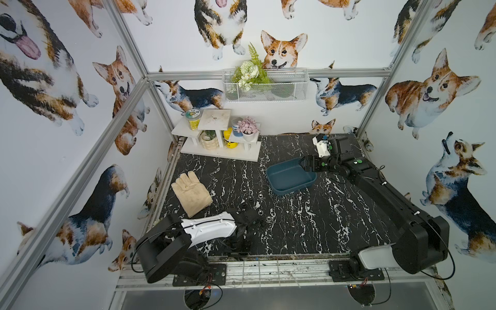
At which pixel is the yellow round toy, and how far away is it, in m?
(226, 134), 1.074 m
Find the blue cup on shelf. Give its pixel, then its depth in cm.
(234, 121), 98.7 cm
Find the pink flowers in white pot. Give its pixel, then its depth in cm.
(247, 126), 91.2 cm
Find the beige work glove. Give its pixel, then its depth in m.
(195, 198), 0.962 m
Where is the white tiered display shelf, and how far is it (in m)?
(218, 134), 1.089 m
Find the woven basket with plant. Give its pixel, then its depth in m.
(209, 141), 1.105 m
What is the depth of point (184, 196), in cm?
96.2
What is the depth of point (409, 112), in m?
0.869
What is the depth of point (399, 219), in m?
0.460
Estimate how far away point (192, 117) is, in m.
0.992
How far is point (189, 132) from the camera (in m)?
1.049
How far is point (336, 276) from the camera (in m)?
0.740
